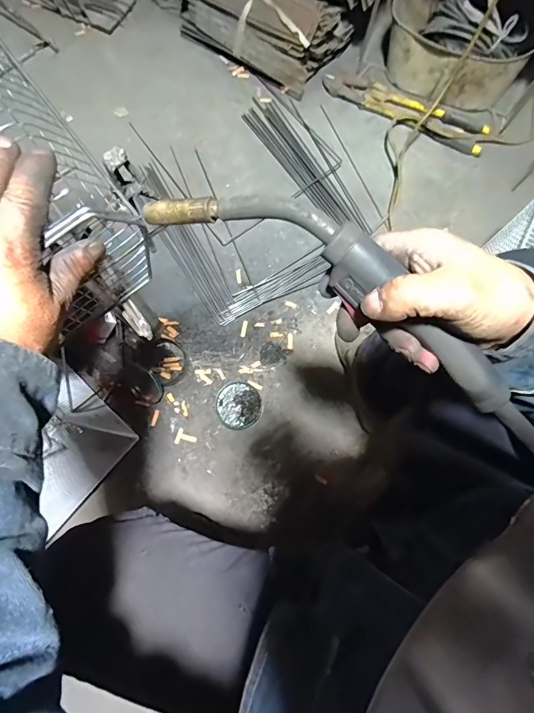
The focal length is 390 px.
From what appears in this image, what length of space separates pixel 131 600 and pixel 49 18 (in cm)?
138.4

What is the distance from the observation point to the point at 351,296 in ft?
0.84

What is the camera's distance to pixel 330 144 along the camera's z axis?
95.2 centimetres

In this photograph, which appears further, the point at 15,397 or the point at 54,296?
the point at 54,296

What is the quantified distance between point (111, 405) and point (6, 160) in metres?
0.64

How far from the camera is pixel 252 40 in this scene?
891 millimetres

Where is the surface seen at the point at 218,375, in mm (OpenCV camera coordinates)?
(-105, 40, 839)

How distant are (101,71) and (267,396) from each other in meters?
0.93

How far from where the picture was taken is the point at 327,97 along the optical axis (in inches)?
37.86

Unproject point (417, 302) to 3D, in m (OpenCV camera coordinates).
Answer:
(0.087, -0.031, 0.222)

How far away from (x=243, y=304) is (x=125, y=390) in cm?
31.4

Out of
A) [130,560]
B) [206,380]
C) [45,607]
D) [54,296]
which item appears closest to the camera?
[45,607]

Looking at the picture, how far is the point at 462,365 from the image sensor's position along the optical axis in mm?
254

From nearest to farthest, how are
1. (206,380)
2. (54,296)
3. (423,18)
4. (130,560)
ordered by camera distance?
(54,296) < (130,560) < (206,380) < (423,18)

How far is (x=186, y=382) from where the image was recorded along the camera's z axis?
32.84 inches

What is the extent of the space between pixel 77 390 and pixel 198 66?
85.8cm

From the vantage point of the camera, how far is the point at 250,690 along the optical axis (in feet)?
0.77

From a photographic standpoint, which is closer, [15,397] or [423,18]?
[15,397]

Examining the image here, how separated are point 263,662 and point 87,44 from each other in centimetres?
133.9

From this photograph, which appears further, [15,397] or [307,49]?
[307,49]

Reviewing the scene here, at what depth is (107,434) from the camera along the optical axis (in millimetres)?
694

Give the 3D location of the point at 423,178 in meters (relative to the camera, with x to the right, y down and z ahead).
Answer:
(0.377, -0.427, 0.930)

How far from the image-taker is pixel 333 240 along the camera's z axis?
23.9 cm
